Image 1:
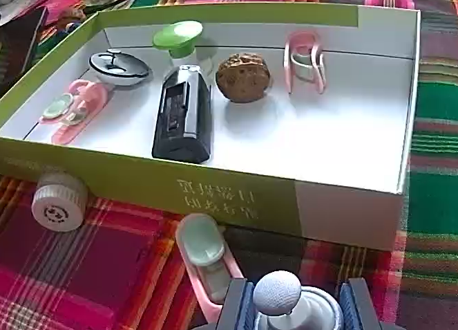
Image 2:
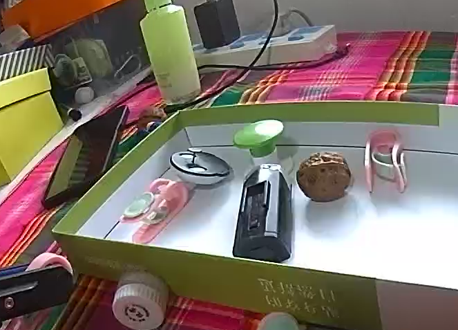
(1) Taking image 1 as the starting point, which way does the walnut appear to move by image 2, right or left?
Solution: right
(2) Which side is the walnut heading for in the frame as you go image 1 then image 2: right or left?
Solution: right
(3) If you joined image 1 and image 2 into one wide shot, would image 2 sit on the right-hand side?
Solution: no
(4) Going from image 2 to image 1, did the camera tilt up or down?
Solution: down
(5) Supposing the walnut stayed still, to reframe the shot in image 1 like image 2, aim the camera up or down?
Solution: up
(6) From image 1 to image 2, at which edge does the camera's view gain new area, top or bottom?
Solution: top
